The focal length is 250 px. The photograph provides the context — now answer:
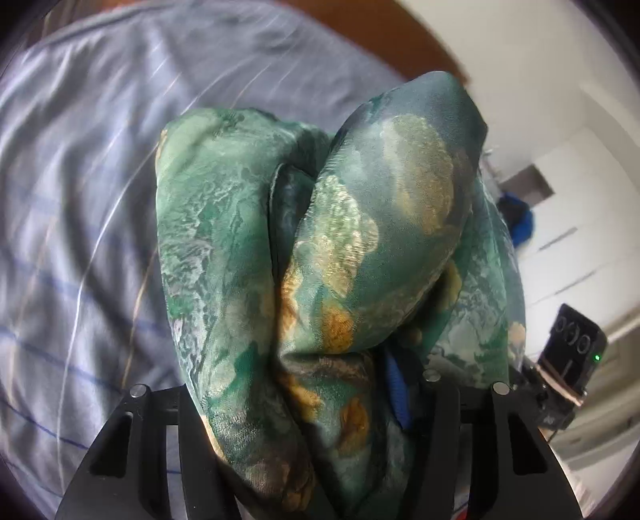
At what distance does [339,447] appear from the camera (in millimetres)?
62

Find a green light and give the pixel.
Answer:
[597,358]

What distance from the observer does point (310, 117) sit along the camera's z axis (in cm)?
40.3

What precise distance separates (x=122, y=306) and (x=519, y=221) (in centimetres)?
213.9

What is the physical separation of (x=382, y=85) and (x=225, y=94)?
1.173 metres

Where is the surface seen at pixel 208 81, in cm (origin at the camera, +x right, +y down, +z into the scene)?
(-16.1, -27.3, 26.3)

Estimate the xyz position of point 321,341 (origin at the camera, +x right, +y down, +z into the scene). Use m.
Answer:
(0.001, 0.021, 0.068)

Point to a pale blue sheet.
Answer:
(80, 200)

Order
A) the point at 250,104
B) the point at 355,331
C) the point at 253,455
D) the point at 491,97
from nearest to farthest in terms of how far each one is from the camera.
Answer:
1. the point at 253,455
2. the point at 355,331
3. the point at 250,104
4. the point at 491,97

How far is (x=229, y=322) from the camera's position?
63mm

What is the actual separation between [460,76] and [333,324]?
6.521ft

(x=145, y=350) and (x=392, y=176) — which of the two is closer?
(x=392, y=176)

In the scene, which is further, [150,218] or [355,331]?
[150,218]

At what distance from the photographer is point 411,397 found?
7.2 cm

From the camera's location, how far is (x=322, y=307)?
6.8 cm

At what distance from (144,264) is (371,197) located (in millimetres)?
152

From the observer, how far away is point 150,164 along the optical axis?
168 millimetres

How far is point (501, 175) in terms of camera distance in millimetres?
2014

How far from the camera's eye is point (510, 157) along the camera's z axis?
5.914 feet
